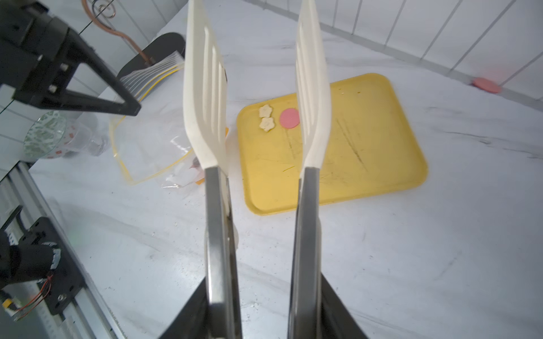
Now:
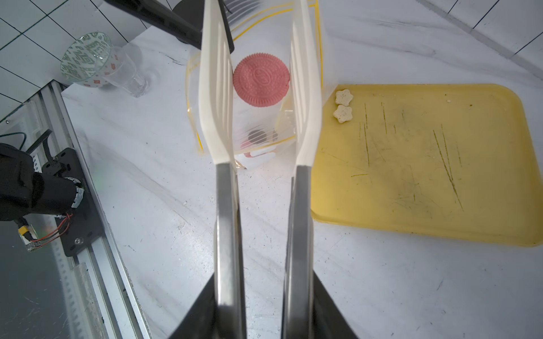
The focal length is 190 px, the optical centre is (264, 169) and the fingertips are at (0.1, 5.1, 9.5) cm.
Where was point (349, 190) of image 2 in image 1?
[283, 183]
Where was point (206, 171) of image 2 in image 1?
[167, 201]
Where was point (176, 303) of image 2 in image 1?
[159, 324]
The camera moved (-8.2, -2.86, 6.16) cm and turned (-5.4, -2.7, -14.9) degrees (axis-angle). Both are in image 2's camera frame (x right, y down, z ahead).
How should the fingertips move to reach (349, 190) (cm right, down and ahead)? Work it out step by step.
In image 1: (283, 183)
Lens distortion: small
Corrected for the turn = (283, 183) rotated by (5.4, 2.7, 14.9) degrees = (290, 171)
Disparity in x = 290 − 349 = -59 px
Pixels from centre = 290 − 264 = 26 px
Depth = (focal length × move right − pixels from centre × move ahead) / disparity = (190 × (-8.2) − 26 × 6.16) / (-59) = (-1558 − 160.16) / (-59) = -1718.16 / (-59) = 29.1 cm
Right of the camera ≈ 13.2 cm
Down from the camera ≈ 3.1 cm
From the fingertips = (right, down, depth) − fingertips = (13.2, 3.1, 29.1) − (0.1, 5.1, 9.5) = (13.1, -2.0, 19.6) cm
Between the fingers? no
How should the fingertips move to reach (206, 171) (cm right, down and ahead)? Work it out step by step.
In image 1: (167, 201)
Lens distortion: small
Corrected for the turn = (167, 201) rotated by (5.4, 2.7, 14.9) degrees = (176, 158)
Disparity in x = 176 − 206 = -30 px
Pixels from centre = 176 − 264 = -88 px
Depth = (focal length × move right − pixels from centre × move ahead) / disparity = (190 × (-8.2) − (-88) × 6.16) / (-30) = (-1558 − (-542.08)) / (-30) = -1015.92 / (-30) = 33.9 cm
Right of the camera = (x − centre x) × depth / focal length = (206 − 264) × 33.9 / 190 = -10.3 cm
Down from the camera = (y − centre y) × depth / focal length = (171 − 169) × 33.9 / 190 = 0.4 cm
From the fingertips = (right, down, depth) − fingertips = (-10.3, 0.4, 33.9) − (0.1, 5.1, 9.5) = (-10.4, -4.7, 24.4) cm
Between the fingers? no
